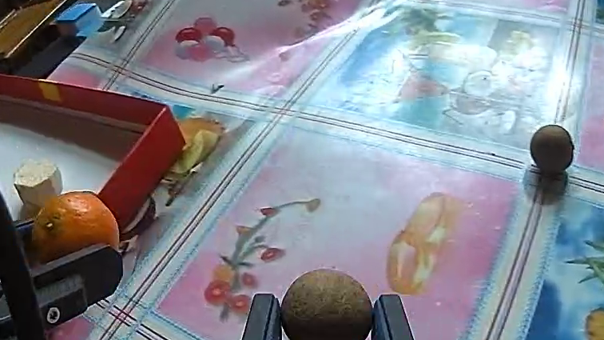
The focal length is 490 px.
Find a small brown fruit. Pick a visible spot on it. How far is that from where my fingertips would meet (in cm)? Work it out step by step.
Where the fingertips would meet: at (321, 322), depth ~ 12.9 cm
Small brown fruit: at (326, 311), depth ~ 11.4 cm
Ahead = object depth - fingertip depth = 11.4 - 12.9 = -1.5 cm
Right of the fingertips ~ 0.1 cm
Down from the fingertips ~ -0.7 cm
Distance = sqrt(ahead**2 + right**2 + down**2) = sqrt((-1.5)**2 + 0.1**2 + (-0.7)**2) = 1.7 cm
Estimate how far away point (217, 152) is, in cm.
27.3
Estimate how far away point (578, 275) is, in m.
0.180
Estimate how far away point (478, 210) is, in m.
0.212
